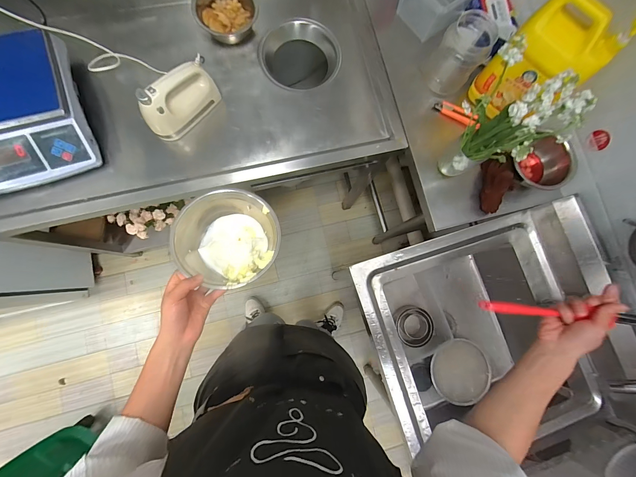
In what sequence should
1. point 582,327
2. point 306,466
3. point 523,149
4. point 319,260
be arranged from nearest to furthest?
point 306,466
point 582,327
point 523,149
point 319,260

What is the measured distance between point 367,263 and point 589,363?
657 mm

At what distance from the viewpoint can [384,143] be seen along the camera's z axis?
77.4cm

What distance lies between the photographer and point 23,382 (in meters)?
1.264

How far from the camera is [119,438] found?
0.355m

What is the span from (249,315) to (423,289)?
0.823 m

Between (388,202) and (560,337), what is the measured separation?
3.822 ft

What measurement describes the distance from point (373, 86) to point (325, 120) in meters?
0.180

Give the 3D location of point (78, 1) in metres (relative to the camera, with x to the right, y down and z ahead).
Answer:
(-0.640, -0.635, 0.735)

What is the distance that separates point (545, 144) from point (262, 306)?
1.267m

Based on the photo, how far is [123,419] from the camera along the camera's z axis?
1.227 feet

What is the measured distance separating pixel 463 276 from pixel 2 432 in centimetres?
197.8

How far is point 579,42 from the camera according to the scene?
1.909 feet

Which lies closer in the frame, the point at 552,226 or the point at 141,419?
the point at 141,419

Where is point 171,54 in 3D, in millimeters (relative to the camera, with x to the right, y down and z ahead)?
(-426, -535, 800)

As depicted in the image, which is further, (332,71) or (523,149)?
(332,71)

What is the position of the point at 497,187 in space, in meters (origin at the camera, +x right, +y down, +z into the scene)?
(0.474, -0.134, 0.727)

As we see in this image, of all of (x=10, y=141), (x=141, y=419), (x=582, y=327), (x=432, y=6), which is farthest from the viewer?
(x=432, y=6)

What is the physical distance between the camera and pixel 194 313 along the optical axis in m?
0.466

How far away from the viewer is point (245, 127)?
0.776 metres

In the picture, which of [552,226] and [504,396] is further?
[552,226]

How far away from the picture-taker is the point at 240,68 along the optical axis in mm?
825

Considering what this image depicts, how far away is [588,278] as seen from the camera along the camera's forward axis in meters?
0.686
